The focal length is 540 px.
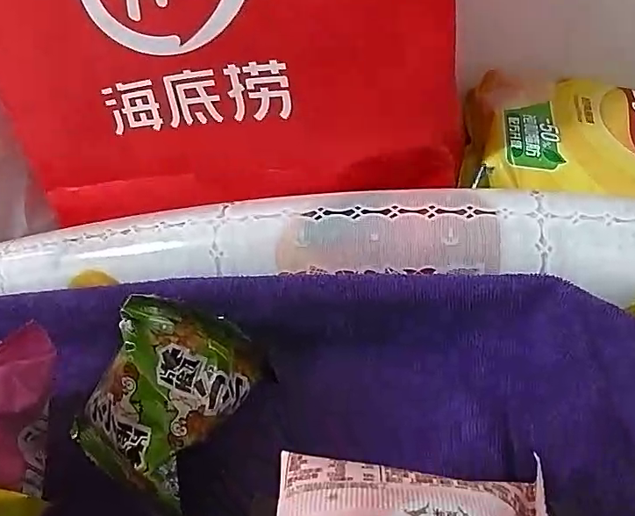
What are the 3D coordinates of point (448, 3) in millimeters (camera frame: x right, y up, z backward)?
(42, 94, -176)

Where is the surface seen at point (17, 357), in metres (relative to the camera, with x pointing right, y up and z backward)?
(-0.106, -0.028, -0.166)

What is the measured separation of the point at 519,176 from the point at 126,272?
0.569ft

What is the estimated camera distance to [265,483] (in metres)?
0.168

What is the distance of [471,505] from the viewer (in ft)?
0.303

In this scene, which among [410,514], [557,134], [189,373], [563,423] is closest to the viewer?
[410,514]

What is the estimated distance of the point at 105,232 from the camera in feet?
0.745

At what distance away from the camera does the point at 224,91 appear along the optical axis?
0.221 m

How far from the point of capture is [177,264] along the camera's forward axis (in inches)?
8.41

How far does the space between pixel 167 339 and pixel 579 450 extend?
130 millimetres

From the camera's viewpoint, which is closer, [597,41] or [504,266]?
[504,266]

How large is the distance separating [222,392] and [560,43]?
26.3cm

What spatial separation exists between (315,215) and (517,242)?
0.075m

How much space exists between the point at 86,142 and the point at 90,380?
0.390 ft

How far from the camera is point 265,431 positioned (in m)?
0.185

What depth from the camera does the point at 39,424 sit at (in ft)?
0.541

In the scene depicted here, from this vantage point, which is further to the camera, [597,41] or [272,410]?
[597,41]

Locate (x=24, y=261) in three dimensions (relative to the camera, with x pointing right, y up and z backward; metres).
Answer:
(-0.142, 0.006, -0.235)

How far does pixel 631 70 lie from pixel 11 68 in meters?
0.338

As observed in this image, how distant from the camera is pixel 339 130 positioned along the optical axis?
220mm

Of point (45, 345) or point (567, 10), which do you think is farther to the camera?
point (567, 10)

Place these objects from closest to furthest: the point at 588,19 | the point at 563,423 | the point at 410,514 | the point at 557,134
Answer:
the point at 410,514
the point at 563,423
the point at 557,134
the point at 588,19

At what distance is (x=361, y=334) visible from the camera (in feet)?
0.643
